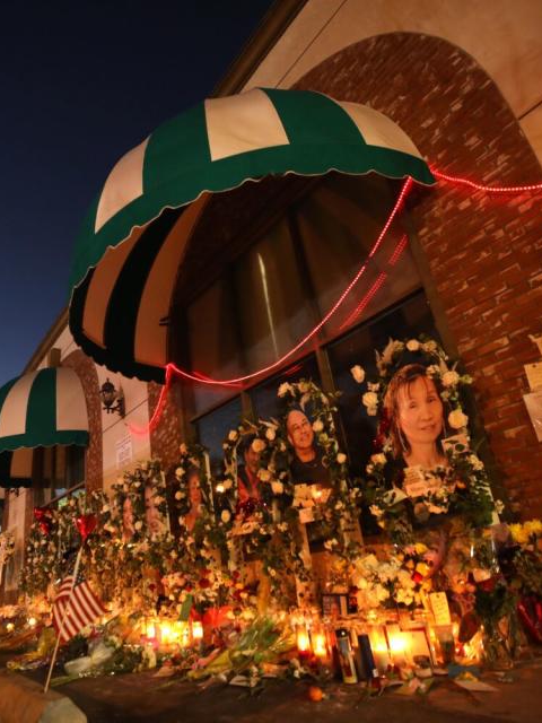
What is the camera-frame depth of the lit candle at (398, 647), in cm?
283.6
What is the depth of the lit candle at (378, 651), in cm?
287.7
